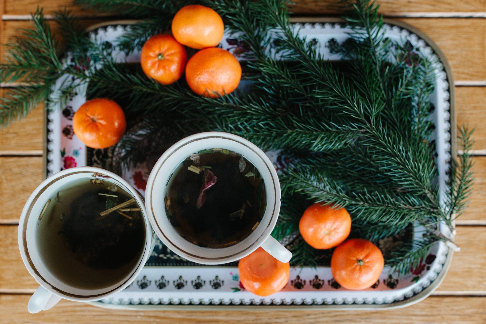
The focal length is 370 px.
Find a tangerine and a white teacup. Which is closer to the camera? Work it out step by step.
Tangerine: at (213, 72), depth ≈ 34.5 cm
White teacup: at (36, 257), depth ≈ 29.7 cm
Depths: 29.7 < 34.5
Closer to the camera: white teacup
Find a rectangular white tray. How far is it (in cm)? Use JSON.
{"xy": [300, 280], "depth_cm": 39.2}
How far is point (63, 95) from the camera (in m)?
0.387
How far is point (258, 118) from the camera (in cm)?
35.4
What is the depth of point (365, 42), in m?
0.371
